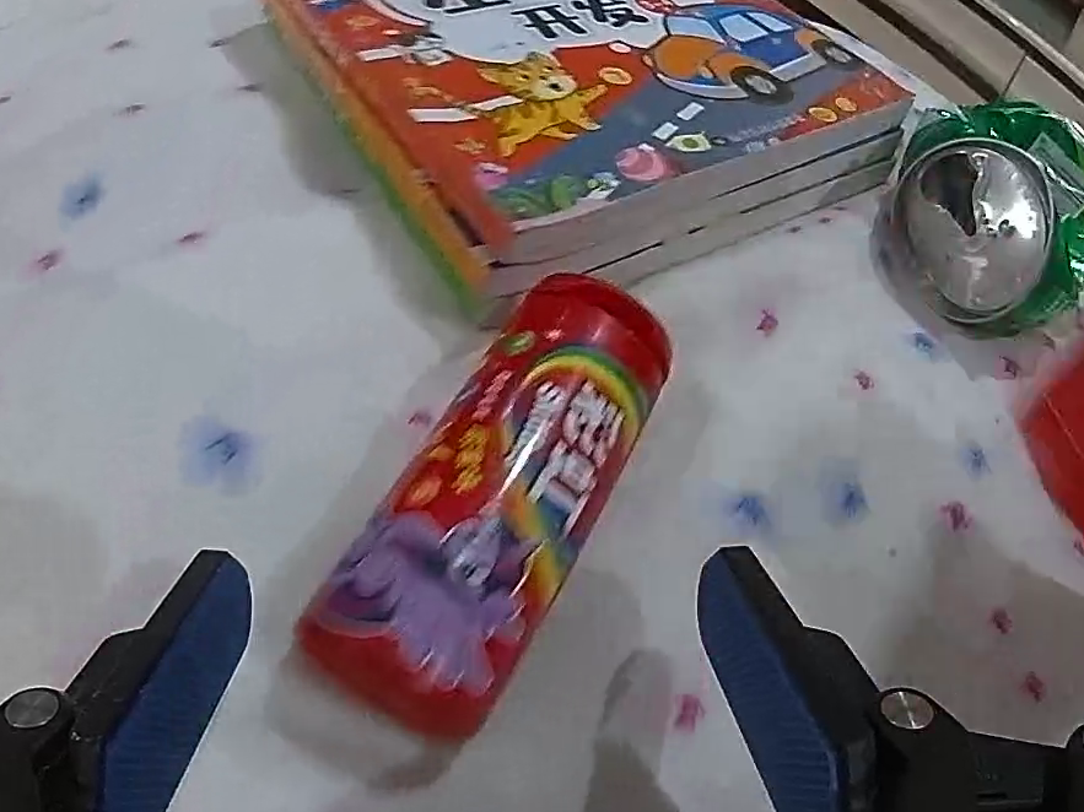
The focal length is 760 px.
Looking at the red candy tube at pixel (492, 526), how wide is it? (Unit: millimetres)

33 millimetres

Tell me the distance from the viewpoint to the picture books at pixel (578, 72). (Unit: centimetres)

19.2 centimetres

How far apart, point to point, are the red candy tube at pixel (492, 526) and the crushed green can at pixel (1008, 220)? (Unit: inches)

6.4 inches

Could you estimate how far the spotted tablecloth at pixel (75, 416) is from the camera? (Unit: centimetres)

15.5 centimetres

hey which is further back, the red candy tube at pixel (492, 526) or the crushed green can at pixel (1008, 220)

the crushed green can

